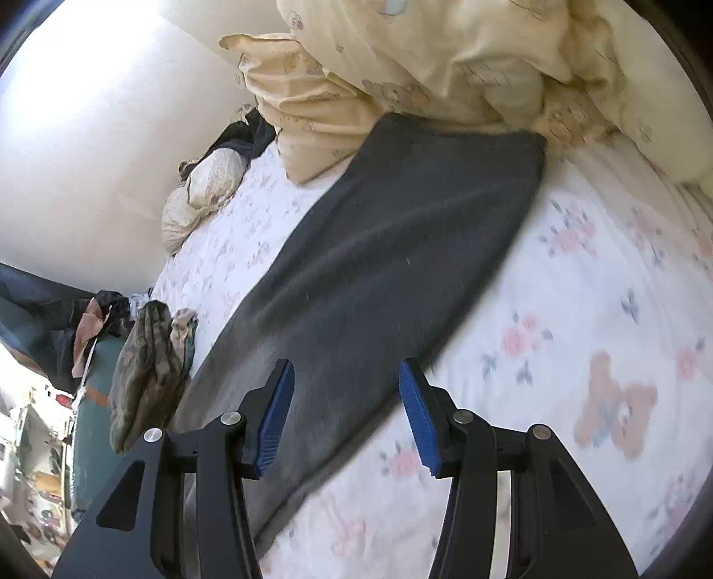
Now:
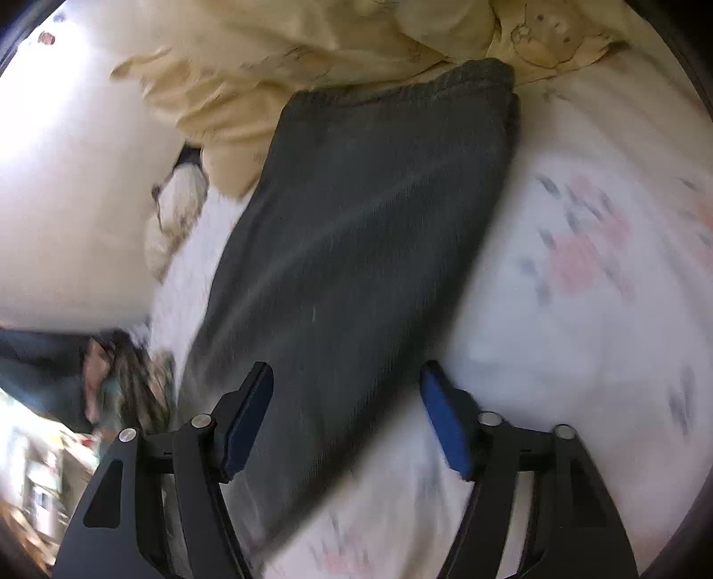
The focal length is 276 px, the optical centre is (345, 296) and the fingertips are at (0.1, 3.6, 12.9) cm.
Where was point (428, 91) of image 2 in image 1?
[494, 141]
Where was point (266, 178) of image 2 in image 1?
[351, 171]
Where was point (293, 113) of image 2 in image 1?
[386, 128]
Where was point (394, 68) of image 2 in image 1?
[468, 117]
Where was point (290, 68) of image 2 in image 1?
[398, 95]
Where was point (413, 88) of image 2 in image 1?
[482, 136]
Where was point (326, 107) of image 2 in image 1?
[412, 130]
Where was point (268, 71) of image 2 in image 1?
[382, 92]
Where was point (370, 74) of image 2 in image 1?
[451, 116]
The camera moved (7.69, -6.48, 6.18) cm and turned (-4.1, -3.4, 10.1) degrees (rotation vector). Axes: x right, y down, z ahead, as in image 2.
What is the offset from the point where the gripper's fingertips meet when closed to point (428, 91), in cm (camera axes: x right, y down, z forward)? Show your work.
Match in image 1: (494, 141)
Lens distortion: too large to triangulate
Depth ≈ 13.9 cm
Right of the camera ≈ 5.5 cm
Down from the camera ≈ -13.6 cm
From the fingertips = (right, down, depth) − fingertips = (5.5, -13.6, 13.9) − (0.1, 3.6, 12.9) = (5.4, -17.2, 1.0) cm
Between the fingers? no
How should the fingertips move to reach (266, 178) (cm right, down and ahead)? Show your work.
Match in image 1: (351, 171)
Lens distortion: too large to triangulate
Depth ≈ 25.1 cm
Right of the camera ≈ -8.0 cm
Down from the camera ≈ -11.8 cm
From the fingertips = (right, down, depth) − fingertips = (-8.0, -11.8, 25.1) − (0.1, 3.6, 12.9) = (-8.1, -15.4, 12.2) cm
Between the fingers? no
